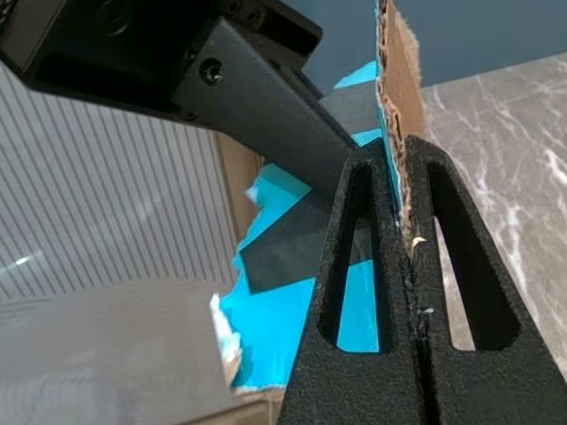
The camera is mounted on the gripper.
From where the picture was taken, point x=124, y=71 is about 17.0cm away.
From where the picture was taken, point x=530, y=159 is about 40.9cm away.
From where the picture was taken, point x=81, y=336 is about 90.1cm away.
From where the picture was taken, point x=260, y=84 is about 16.8cm away.
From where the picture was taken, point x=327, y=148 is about 16.3cm away.
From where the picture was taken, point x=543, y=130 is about 42.9cm away.
